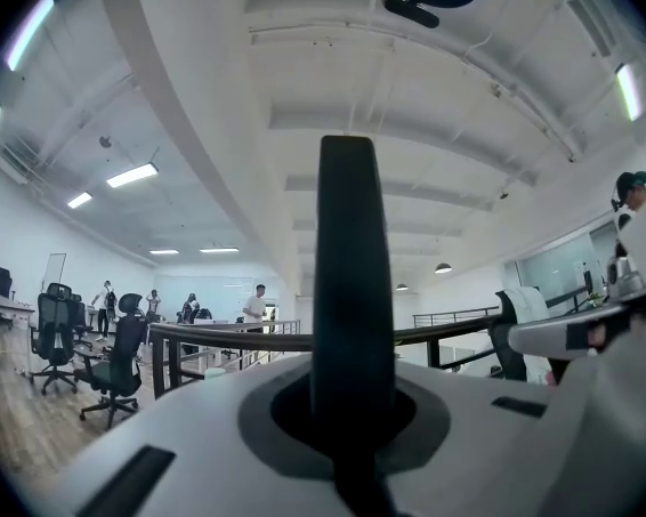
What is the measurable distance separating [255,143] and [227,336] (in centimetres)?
215.1

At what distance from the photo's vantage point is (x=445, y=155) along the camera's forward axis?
240.2cm

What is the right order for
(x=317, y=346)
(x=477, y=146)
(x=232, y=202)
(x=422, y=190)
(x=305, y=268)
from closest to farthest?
(x=317, y=346) → (x=232, y=202) → (x=477, y=146) → (x=422, y=190) → (x=305, y=268)

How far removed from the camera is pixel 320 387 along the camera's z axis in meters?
0.054

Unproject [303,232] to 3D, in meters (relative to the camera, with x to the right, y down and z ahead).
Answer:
(-0.575, -0.754, 4.899)

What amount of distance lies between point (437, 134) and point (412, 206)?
1961 millimetres

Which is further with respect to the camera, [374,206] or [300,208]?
[300,208]

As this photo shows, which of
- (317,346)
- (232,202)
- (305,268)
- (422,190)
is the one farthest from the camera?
(305,268)

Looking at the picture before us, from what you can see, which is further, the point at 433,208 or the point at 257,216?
the point at 433,208

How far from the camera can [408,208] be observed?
13.004 feet

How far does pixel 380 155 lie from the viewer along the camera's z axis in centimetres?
268.0

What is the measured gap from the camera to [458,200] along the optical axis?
11.216ft

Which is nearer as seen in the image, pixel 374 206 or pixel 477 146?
pixel 374 206

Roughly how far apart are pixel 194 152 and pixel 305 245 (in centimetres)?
463.2

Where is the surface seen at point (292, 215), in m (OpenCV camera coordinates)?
(-0.792, -1.132, 4.411)

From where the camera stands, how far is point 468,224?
4.227 metres

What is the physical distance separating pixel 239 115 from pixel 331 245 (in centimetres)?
208.0

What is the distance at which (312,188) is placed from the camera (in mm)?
3388

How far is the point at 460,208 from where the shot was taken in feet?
12.076

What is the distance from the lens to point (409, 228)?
465.3cm

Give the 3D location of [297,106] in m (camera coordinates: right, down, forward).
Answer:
(-0.377, -2.074, 1.919)

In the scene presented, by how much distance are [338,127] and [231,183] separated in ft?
5.529

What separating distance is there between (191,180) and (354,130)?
3.066 m
